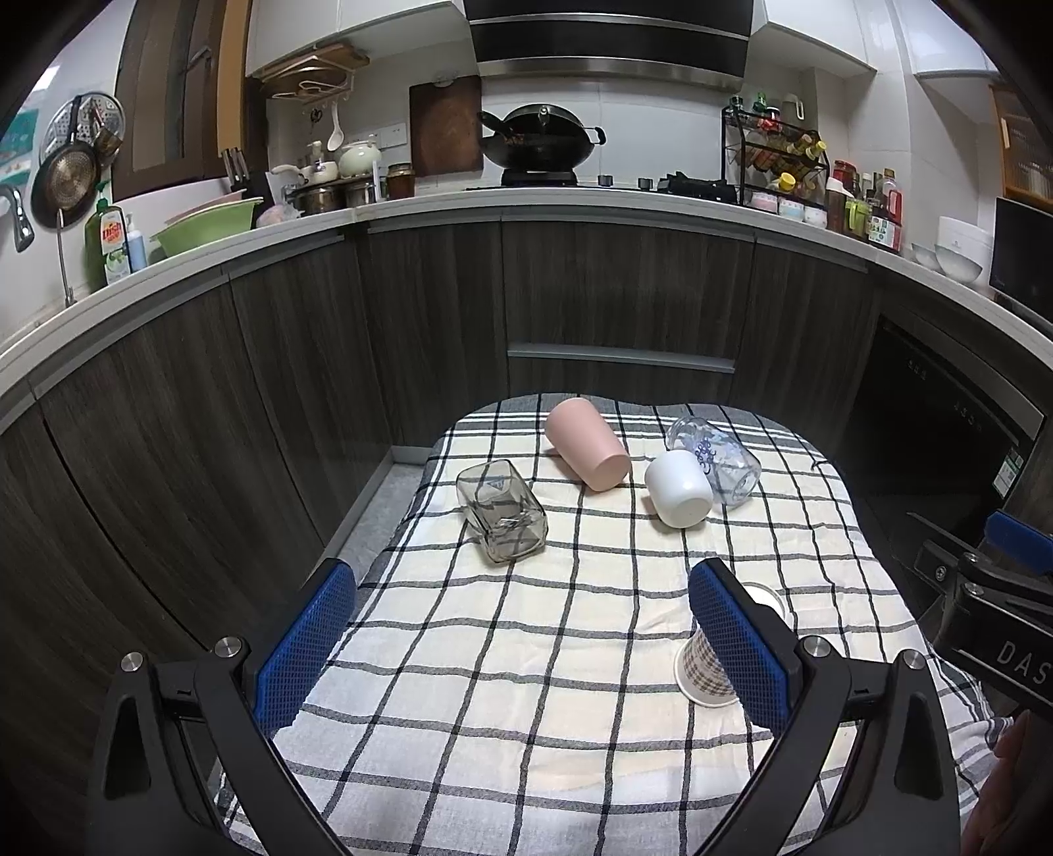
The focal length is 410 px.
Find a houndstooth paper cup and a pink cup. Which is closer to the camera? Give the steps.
Houndstooth paper cup: at (703, 681), depth ~ 24.6 cm
Pink cup: at (583, 438), depth ~ 47.1 cm
Comparison: 24.6 < 47.1
Answer: houndstooth paper cup
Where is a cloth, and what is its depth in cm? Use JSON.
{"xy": [487, 708], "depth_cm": 26.3}
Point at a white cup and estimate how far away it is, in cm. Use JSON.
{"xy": [682, 494], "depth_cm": 39.2}
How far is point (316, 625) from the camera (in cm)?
7.8
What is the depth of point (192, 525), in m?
0.480
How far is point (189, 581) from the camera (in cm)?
46.1
